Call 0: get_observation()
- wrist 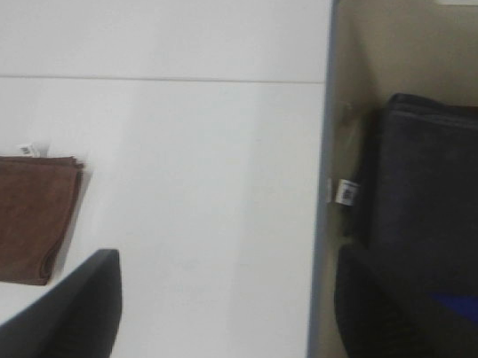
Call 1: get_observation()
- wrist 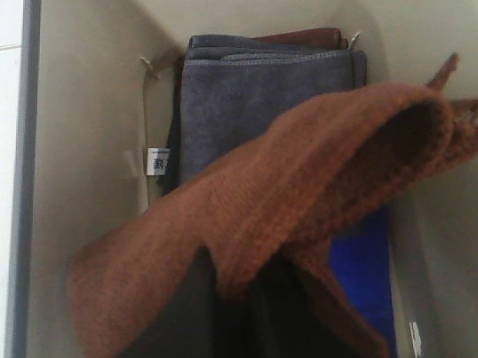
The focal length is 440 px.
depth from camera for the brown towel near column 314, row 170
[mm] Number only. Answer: 98
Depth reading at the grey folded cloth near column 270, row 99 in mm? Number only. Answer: 398
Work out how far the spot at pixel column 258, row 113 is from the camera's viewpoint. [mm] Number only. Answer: 396
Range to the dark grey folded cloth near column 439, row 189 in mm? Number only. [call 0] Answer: 436
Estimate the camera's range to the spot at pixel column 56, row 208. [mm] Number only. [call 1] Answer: 247
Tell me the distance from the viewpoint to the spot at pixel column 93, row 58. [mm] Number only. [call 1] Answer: 323
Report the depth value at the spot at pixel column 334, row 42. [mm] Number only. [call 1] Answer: 413
